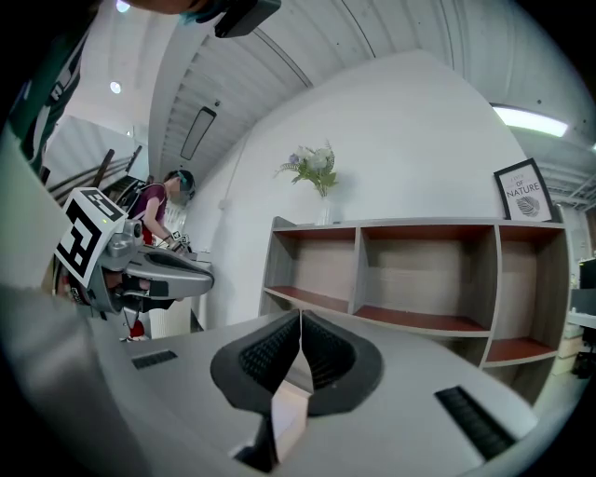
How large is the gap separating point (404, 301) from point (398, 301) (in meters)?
0.018

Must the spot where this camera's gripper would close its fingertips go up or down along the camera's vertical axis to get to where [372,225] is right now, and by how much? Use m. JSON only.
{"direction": "up", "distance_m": 0.087}

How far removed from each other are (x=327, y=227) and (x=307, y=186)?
33.3 centimetres

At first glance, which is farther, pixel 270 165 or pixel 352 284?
pixel 270 165

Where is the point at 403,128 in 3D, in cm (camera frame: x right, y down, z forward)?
(41.5, -45.1, 40.1)

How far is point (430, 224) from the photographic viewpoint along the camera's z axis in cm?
23.4

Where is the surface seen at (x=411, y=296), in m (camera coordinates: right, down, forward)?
(0.302, 0.155, 0.311)

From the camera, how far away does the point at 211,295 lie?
41.04 inches

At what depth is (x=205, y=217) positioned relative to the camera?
5.326 feet

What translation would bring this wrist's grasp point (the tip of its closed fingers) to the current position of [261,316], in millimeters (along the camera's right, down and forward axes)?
(-135, 223, 357)

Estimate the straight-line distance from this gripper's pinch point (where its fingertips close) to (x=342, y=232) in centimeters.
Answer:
33.0

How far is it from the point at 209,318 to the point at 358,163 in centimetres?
153.0

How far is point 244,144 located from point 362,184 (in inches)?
61.60

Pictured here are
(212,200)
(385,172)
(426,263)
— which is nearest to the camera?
(426,263)

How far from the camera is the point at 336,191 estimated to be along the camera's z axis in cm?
53.5

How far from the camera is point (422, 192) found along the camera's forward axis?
0.345 meters

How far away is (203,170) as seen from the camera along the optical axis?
2295 mm

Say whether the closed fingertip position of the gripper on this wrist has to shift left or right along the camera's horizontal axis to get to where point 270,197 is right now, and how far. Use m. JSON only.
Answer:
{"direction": "left", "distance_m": 0.169}

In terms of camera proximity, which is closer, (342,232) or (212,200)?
(342,232)

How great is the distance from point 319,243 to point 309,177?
24.5cm

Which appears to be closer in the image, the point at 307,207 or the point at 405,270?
the point at 405,270

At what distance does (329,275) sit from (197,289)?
1.357ft

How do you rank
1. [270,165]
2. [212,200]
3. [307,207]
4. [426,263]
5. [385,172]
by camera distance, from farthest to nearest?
[212,200] → [270,165] → [307,207] → [385,172] → [426,263]

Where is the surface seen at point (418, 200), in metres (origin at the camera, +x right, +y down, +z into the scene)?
(0.362, -0.120, 0.350)

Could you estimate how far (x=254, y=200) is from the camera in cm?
90.3

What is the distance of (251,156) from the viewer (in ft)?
3.751

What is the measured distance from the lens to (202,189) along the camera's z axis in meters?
2.270
